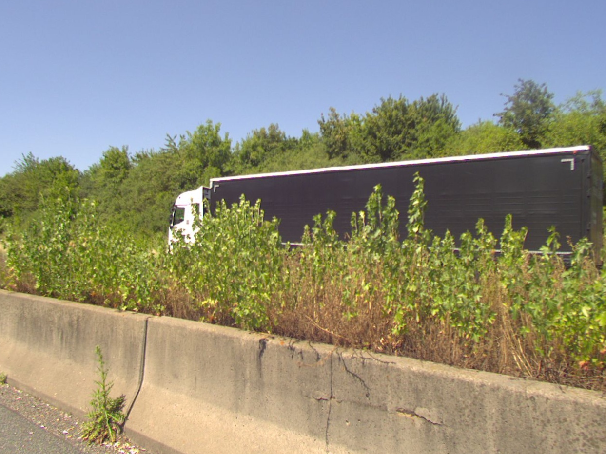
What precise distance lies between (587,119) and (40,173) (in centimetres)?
5821

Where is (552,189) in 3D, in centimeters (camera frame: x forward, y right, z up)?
(1272, 624, 92)

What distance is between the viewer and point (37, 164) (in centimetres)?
6385

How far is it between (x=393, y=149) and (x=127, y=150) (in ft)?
104

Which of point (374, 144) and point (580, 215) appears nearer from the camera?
point (580, 215)

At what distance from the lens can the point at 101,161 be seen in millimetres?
56091

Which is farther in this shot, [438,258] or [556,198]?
[556,198]

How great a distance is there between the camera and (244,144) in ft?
162

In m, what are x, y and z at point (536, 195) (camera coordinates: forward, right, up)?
(12.92, 5.95, 0.80)

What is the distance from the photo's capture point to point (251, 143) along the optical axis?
49.9 meters

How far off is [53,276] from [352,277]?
3.00 m

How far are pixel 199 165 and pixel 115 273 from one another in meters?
39.2

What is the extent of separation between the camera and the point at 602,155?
12.1 metres

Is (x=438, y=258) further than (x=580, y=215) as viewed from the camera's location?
No

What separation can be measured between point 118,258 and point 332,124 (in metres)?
31.6

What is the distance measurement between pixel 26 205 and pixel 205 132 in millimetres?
28764

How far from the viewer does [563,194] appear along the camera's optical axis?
1254 cm

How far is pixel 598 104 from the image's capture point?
2523cm

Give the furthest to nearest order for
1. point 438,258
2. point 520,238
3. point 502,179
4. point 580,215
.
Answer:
point 502,179 > point 580,215 > point 520,238 > point 438,258

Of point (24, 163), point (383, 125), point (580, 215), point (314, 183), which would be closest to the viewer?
point (580, 215)

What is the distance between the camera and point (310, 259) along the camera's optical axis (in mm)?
3787

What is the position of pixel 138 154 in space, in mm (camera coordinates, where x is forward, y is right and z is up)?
(61036, -21190, 9098)

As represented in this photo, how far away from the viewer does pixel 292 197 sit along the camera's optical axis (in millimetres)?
17629
